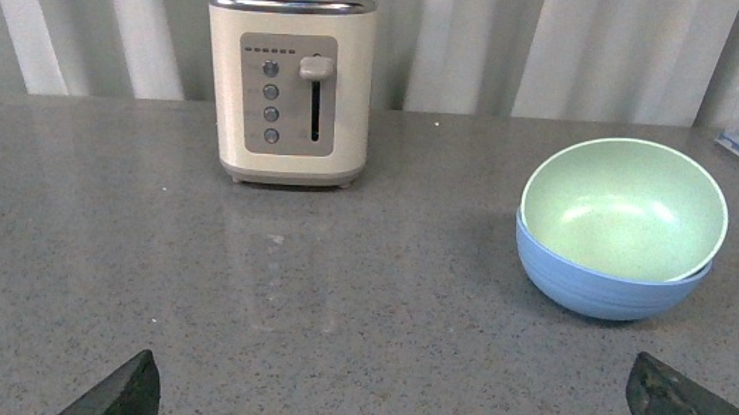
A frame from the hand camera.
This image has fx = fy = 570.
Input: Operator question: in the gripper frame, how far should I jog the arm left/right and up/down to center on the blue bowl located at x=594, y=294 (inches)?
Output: 6.4 in right and 5.4 in down
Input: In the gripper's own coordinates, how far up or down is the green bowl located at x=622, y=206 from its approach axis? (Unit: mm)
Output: 122 mm down
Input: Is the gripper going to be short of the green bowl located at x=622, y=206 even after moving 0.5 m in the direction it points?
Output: No
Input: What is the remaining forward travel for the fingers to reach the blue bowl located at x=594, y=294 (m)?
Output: 0.227 m
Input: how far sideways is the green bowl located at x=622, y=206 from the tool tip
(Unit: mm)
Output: 222 mm right
